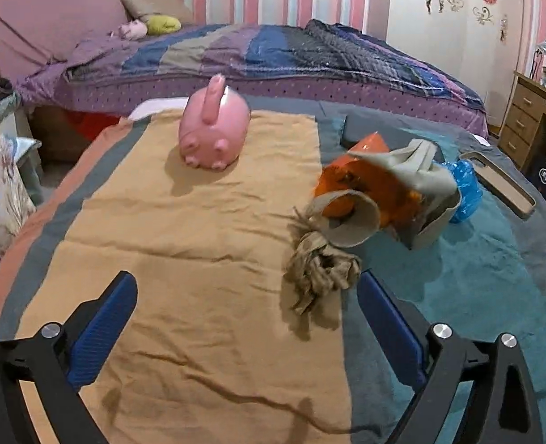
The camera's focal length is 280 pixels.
The spot at (385, 383) or the spot at (66, 14): which one is nearer the camera? The spot at (385, 383)
I'd like to know the distance between the spot at (180, 322) and the spot at (385, 383). Measure in inches. Write numbers in words. Five inches
Need depth of the spot at (348, 25) from the camera. Measure in inches. Write numbers in words. Eighty-four inches
Give me the direct distance from the spot at (58, 227) to the spot at (167, 325). Measure in inches. Write numbers in words. Six inches
Which of these is closer to the viewer: the spot at (167, 325) or the spot at (58, 227)? The spot at (167, 325)
i need the depth for the spot at (375, 373)
Measure in inches. Write numbers in words. Six inches
